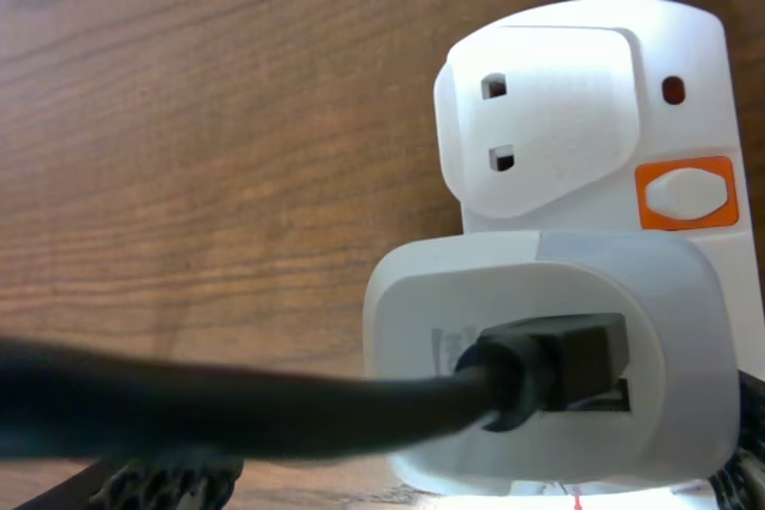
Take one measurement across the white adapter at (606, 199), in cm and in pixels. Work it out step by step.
Physical span ≈ 6.4 cm
Opposite edges: (464, 218), (744, 181)
Span in the image = sqrt((744 - 464)^2 + (218 - 181)^2) = 282 px
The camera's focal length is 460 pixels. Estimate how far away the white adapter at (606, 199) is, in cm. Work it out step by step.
Distance from the camera = focal length * physical span / span in the image = 460 * 6.4 / 282 = 10.4 cm
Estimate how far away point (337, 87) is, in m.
0.166
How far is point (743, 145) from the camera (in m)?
0.120
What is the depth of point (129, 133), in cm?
20.6
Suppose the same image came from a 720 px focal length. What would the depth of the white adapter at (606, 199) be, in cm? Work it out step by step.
Distance from the camera = focal length * physical span / span in the image = 720 * 6.4 / 282 = 16.3 cm
